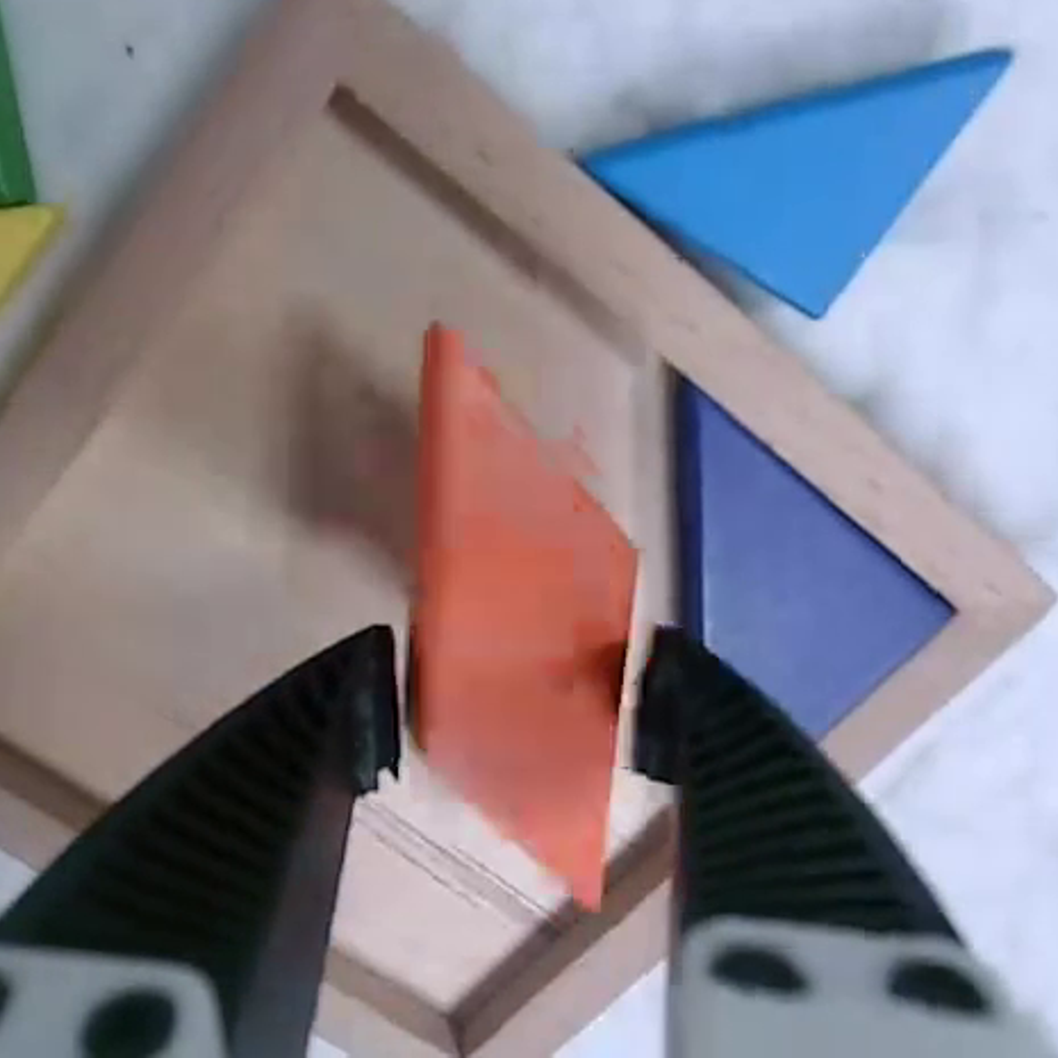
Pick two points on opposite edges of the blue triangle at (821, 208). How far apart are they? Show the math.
Actual size ≈ 2.2 cm
Edge pixels: (793, 98), (842, 287)
Size in pixels = sqrt((842 - 793)^2 + (287 - 98)^2) = 195 px
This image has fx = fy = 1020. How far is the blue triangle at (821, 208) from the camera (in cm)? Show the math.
Depth = focal length * actual size / size in pixels = 1020 * 2.2 / 195 = 11.5 cm
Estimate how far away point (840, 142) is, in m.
0.112
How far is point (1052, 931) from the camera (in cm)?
16.6
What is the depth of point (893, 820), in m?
0.157
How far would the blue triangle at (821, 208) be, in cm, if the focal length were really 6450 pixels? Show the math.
Depth = focal length * actual size / size in pixels = 6450 * 2.2 / 195 = 72.8 cm
